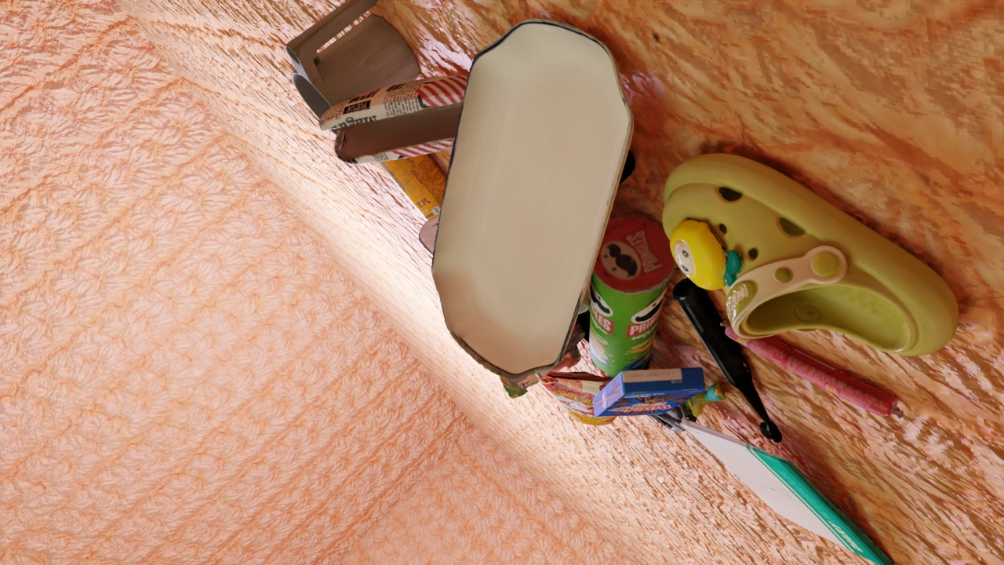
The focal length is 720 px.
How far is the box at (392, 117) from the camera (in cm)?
64.9
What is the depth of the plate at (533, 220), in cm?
53.9
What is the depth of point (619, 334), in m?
0.874
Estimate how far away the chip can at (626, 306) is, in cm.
68.5
